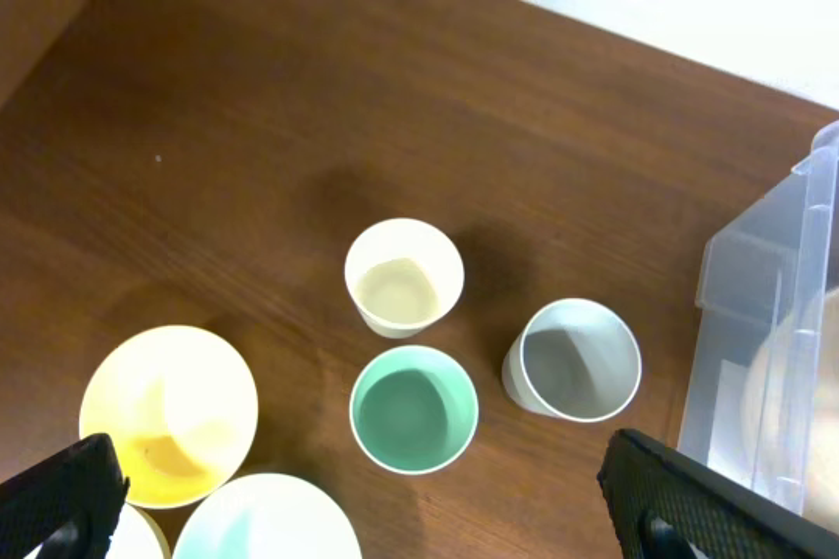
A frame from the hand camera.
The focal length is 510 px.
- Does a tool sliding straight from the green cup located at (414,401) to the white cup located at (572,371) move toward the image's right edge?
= yes
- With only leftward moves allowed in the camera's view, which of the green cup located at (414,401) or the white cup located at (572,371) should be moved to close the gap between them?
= the white cup
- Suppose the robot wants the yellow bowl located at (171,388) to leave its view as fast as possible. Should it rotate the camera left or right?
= right
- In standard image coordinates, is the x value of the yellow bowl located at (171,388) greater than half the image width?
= no
